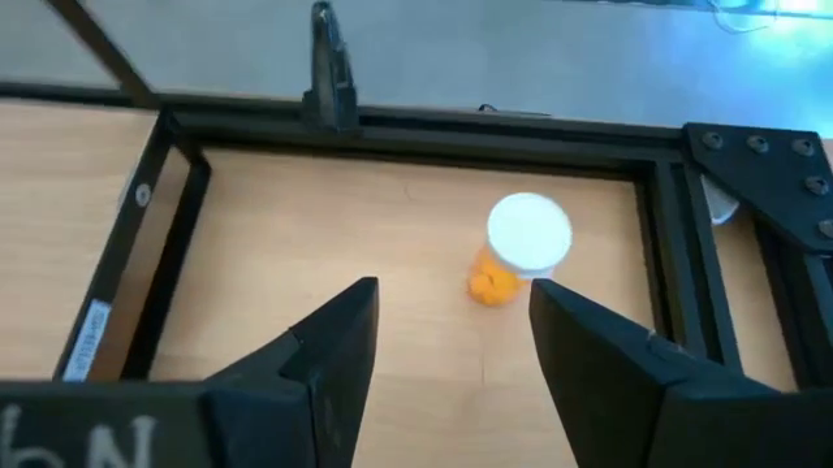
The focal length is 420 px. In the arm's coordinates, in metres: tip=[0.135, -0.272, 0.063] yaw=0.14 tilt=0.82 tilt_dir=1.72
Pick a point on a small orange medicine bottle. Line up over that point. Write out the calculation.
Small orange medicine bottle: pixel (517, 250)
Going straight down, the gripper lands at: (444, 355)
Error right in the image: about 0.021 m
Error up in the image: about 0.020 m
Image right, in the arm's axes = (cos(yaw), sin(yaw)) = (cos(0.14), sin(0.14)) = (0.990, 0.140)
Image up, in the arm's axes = (-sin(yaw), cos(yaw)) = (-0.140, 0.990)
Move = error right * image right + error up * image up = 0.021 * (0.990, 0.140) + 0.020 * (-0.140, 0.990) = (0.018, 0.023) m
Goal = tip + move = (0.135, -0.272) + (0.018, 0.023) = (0.153, -0.249) m
Length of the move = sqrt(0.018^2 + 0.023^2) = 0.029 m
Lined up to begin with (within 0.02 m)? 0.029 >= 0.02, so no
